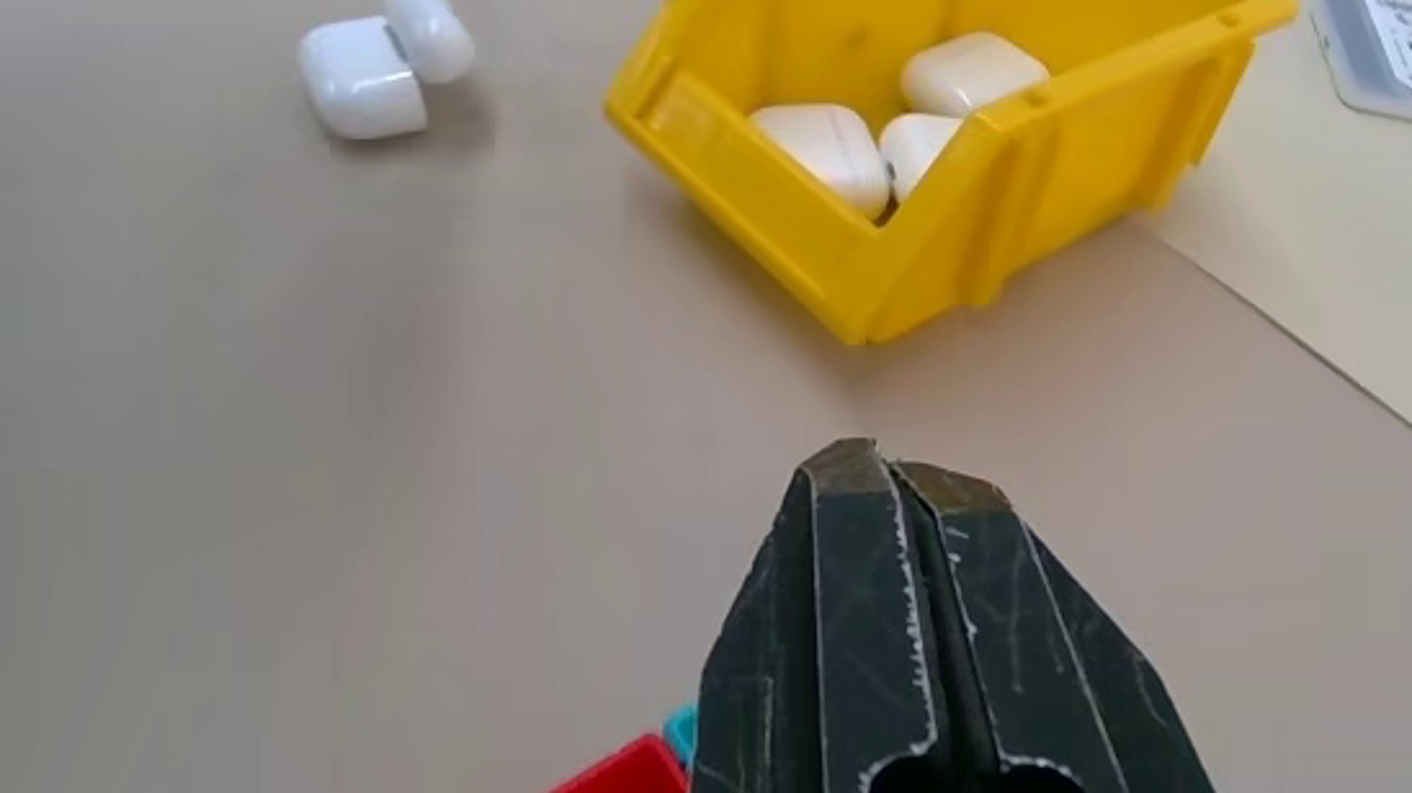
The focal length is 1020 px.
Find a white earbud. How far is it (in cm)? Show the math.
Pixel: (364, 65)
Edge pixels: (316, 112), (460, 20)
Span in the image = √((460 - 316)² + (112 - 20)²) = 171 px
Actual span ≈ 5.3 cm
Distance = focal length · actual span / span in the image = 1020 · 5.3 / 171 = 31.6 cm
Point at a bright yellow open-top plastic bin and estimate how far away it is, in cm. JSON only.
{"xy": [805, 3], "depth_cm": 31.7}
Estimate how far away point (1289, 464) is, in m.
0.283
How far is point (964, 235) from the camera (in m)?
0.269
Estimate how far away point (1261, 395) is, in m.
0.300
